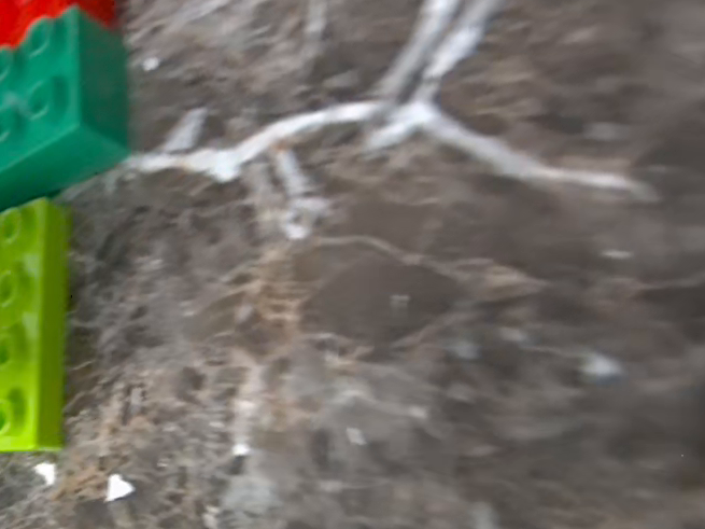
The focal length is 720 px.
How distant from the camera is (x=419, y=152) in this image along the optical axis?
0.149m

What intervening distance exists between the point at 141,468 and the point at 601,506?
0.102 m

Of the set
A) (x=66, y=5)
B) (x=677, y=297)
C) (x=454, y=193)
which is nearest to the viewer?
(x=677, y=297)

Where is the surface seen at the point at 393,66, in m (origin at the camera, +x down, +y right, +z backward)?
(-0.036, 0.007, -0.156)

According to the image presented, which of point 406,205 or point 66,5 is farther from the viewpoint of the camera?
point 66,5

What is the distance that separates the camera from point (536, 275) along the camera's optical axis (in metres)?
0.132

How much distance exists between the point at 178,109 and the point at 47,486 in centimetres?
9.9

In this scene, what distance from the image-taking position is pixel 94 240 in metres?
0.191

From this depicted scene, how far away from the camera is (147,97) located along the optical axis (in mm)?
192

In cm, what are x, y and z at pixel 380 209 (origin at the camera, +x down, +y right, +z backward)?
(-0.9, 0.4, -15.0)

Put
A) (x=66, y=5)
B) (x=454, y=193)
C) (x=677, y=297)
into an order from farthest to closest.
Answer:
1. (x=66, y=5)
2. (x=454, y=193)
3. (x=677, y=297)

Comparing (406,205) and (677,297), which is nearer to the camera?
(677,297)

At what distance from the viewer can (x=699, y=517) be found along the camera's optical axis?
0.368 feet

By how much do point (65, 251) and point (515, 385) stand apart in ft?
0.419

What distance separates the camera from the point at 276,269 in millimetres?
159

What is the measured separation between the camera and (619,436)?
0.120 metres

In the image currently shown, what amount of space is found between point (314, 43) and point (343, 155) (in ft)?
0.088

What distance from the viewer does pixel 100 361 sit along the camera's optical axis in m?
0.180

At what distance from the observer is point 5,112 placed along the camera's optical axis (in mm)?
184

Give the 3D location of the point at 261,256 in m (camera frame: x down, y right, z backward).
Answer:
(-0.001, -0.021, -0.162)

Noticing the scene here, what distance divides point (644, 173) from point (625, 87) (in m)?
0.015

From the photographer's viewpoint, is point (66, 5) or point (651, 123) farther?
point (66, 5)

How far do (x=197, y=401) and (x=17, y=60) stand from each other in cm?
9.8
